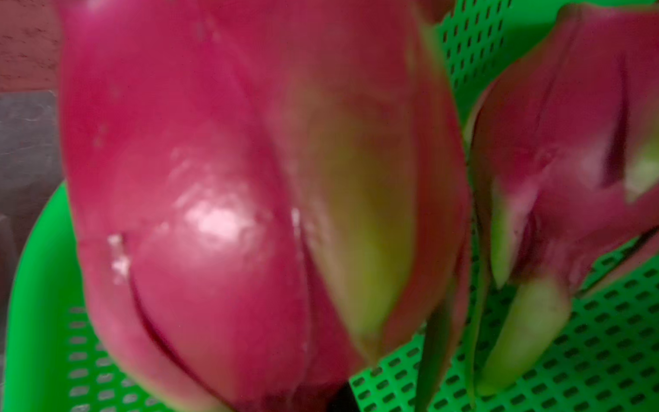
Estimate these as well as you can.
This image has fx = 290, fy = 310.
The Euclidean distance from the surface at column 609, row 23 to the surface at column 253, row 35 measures 0.155m.
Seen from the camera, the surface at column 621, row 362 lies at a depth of 0.157m.
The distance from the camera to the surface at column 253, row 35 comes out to 0.047m.
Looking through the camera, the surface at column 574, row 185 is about 0.125m away.
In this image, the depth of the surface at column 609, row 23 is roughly 0.131m.
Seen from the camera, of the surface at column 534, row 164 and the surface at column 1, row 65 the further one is the surface at column 1, row 65.
